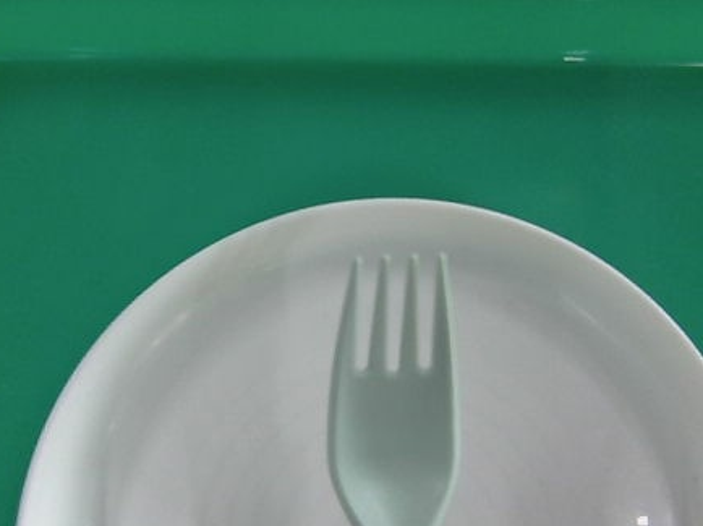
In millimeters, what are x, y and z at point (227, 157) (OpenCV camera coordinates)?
(-34, -29, 204)

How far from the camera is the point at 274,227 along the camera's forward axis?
192 millimetres

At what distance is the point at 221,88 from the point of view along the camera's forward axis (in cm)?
20.4

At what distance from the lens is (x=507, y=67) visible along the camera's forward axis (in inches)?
8.13

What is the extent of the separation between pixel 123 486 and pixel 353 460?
0.204ft

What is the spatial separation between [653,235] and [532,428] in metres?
0.063

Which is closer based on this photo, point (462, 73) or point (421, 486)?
point (421, 486)

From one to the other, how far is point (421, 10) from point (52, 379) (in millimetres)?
137

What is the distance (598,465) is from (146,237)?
137 millimetres

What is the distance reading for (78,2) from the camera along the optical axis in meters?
0.181

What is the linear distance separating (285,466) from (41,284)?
0.082 m

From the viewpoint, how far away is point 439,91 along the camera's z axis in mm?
206

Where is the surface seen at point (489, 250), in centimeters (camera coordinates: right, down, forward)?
(3.6, -0.3, 19.7)

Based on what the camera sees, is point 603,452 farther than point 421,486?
Yes

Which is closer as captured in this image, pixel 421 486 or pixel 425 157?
pixel 421 486

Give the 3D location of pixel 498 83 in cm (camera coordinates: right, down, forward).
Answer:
(4.0, -4.9, 20.7)

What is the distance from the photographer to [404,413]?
18.9 centimetres

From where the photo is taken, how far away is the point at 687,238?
20.9 centimetres

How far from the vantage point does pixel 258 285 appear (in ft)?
0.648

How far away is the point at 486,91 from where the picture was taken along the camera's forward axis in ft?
0.679

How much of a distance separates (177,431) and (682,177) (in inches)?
6.07
